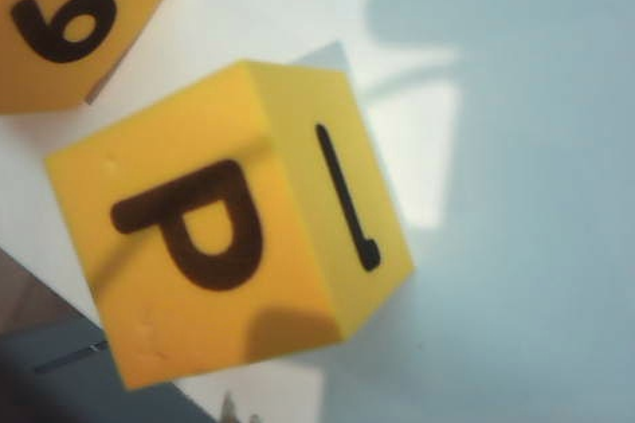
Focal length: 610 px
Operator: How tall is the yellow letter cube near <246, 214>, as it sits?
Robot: 2.0 in
